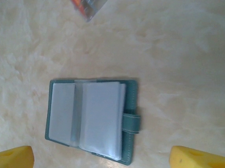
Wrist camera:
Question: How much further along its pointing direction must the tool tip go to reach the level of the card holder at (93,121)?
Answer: 103 mm.

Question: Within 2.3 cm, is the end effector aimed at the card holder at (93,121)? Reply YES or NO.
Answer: NO.

